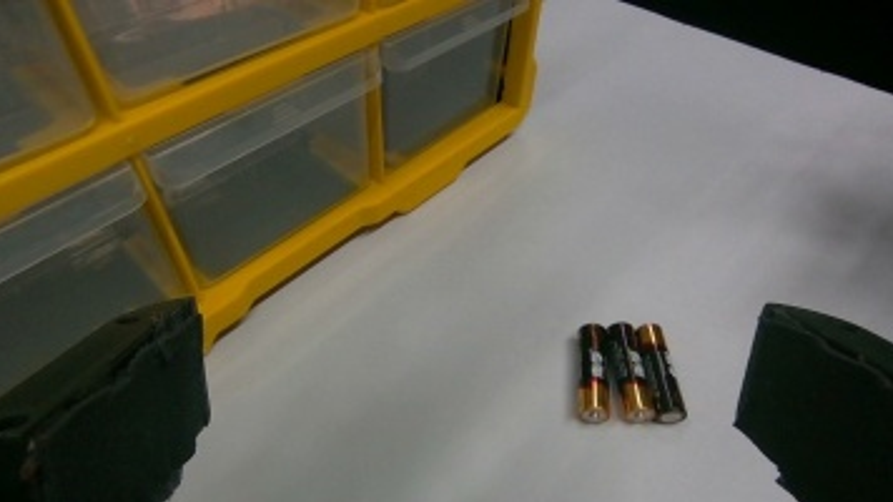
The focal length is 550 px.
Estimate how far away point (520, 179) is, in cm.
36.0
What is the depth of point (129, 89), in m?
0.18
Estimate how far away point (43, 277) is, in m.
0.20
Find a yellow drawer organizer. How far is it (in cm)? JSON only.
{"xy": [375, 56], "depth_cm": 25.3}
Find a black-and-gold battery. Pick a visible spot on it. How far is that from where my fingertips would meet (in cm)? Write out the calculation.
Where the fingertips would meet: at (471, 333), depth: about 11.2 cm
Black-and-gold battery: at (623, 347), depth: about 25.9 cm
Ahead = object depth - fingertip depth = 25.9 - 11.2 = 14.7 cm
Right of the fingertips: about 8.7 cm
Down from the fingertips: about 1.6 cm
Distance = sqrt(ahead^2 + right^2 + down^2) = sqrt(14.7^2 + 8.7^2 + 1.6^2) = 17.2 cm
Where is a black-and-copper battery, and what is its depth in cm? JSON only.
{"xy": [671, 410], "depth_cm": 24.0}
